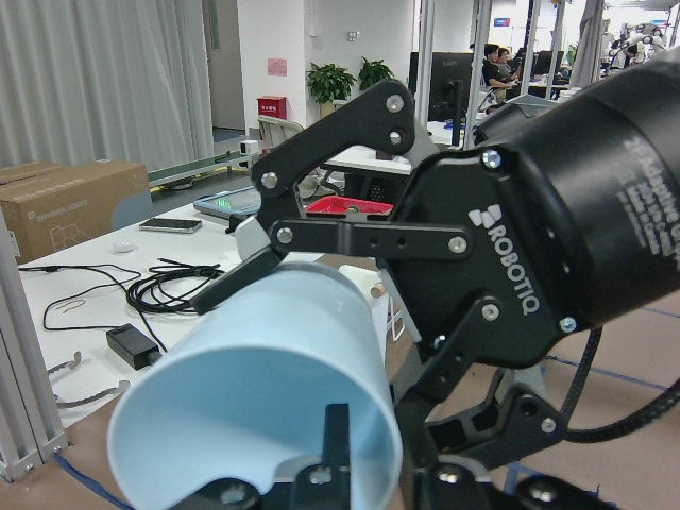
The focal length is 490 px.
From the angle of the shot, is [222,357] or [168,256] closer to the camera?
[222,357]

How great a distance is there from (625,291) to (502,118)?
73 mm

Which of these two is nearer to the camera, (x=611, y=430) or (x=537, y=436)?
(x=537, y=436)

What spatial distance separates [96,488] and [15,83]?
3506mm

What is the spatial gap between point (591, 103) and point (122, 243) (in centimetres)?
130.3

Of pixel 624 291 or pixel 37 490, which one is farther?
pixel 37 490

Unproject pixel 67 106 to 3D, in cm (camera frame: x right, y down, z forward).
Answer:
(-194.9, -106.5, 348.3)

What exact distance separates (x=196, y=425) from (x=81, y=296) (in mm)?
1003

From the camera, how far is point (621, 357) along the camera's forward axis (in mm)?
737

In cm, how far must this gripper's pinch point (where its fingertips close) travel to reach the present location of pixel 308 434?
3.6

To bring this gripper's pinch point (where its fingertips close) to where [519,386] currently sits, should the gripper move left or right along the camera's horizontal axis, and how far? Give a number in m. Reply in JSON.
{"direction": "right", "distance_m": 0.051}

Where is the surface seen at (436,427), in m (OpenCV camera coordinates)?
(0.036, 0.066, 0.190)

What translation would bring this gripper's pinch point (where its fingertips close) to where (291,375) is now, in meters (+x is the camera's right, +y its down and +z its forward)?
(-0.032, -0.011, 0.033)

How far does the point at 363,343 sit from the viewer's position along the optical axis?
14.8 cm

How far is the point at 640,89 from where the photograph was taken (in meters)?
0.145

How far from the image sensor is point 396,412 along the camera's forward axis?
0.164 meters

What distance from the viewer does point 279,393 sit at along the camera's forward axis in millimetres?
191

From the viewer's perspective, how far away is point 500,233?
161mm

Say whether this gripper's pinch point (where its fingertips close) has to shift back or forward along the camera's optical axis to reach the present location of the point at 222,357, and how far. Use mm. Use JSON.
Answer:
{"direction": "forward", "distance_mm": 19}

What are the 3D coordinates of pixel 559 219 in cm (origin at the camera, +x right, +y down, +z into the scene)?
(6.3, -1.1, 14.2)

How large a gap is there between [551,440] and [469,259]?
0.072 meters

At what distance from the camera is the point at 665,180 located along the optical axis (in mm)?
135

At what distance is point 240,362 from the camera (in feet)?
0.608

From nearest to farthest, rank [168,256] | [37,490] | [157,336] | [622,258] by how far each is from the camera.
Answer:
[622,258] < [37,490] < [157,336] < [168,256]

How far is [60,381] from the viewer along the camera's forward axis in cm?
77.6

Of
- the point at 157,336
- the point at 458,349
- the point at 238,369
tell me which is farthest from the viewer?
the point at 157,336
